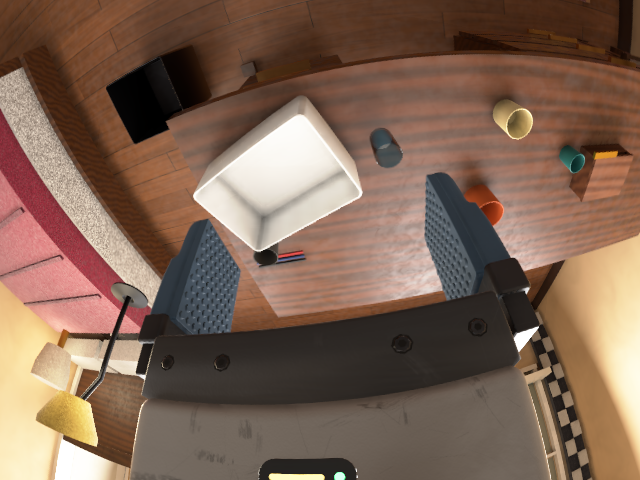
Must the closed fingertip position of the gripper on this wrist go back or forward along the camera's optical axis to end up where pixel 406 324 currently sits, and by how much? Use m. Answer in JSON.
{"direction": "back", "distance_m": 0.069}

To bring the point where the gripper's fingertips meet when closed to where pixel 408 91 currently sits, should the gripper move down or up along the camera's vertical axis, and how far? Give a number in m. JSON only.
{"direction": "up", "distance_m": 0.317}

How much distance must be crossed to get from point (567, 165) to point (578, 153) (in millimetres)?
52

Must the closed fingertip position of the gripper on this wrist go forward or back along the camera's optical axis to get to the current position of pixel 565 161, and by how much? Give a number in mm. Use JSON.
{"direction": "forward", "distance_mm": 487}

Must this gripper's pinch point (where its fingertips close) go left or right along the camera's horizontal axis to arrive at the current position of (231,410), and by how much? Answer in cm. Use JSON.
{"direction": "left", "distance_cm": 2.0}

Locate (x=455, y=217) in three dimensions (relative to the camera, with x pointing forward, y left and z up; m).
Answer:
(0.091, -0.046, 0.008)

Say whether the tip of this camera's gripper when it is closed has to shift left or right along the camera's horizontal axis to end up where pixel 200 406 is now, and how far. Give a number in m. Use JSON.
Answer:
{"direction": "left", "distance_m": 0.029}

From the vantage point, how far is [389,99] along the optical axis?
1.885ft

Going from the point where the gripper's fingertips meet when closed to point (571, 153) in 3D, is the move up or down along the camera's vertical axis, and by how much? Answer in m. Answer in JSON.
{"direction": "up", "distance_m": 0.242}

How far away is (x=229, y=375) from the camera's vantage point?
62mm

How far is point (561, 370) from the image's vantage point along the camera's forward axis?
204.1 centimetres

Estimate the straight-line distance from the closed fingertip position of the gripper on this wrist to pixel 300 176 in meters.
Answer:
0.598

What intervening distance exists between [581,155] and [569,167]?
61 mm

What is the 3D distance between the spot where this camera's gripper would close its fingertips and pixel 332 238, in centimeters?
73.4

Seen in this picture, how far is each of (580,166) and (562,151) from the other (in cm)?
7.5

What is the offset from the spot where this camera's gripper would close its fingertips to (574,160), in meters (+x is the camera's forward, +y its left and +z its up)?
(0.493, -0.768, 0.235)

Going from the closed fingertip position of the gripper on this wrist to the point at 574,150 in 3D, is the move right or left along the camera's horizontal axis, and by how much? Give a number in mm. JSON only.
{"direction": "right", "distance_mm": 732}

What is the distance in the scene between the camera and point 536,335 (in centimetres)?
240.1

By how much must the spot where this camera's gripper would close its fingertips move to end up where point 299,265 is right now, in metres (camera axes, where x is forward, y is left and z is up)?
(0.814, 0.067, -0.088)

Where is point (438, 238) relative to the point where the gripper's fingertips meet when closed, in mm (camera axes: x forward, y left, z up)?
(-22, -46, -5)
